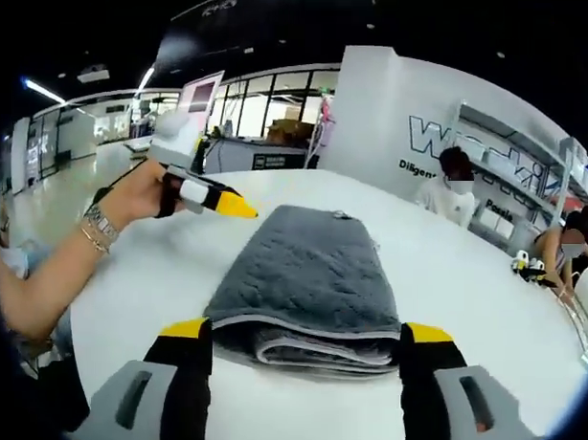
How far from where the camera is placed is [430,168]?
2.089 metres

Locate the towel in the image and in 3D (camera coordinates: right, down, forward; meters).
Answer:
(305, 271), at (0.013, 0.059, 0.229)

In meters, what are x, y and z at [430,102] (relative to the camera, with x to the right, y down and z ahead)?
(1.730, -1.558, 1.848)

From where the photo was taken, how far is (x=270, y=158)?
7.996ft

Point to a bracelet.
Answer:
[96, 243]

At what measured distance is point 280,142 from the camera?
2.806 meters

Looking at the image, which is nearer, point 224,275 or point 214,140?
point 224,275

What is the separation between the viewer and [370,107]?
7.539ft

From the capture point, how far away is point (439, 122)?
1863 mm

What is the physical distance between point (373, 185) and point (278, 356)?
9.011 ft

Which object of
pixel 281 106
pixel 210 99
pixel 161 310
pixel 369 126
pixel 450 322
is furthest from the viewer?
pixel 281 106

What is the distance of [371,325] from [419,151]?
269.6 centimetres

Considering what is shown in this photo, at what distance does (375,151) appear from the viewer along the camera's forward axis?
8.039ft

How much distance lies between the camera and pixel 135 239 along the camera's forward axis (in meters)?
0.255

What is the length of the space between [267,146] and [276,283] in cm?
236.5

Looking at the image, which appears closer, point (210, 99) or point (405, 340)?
point (405, 340)

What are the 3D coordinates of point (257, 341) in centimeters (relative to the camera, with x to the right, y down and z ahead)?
(-3.1, 9.8, 14.0)

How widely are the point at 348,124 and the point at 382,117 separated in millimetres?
497

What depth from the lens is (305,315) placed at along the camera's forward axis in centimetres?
16.1
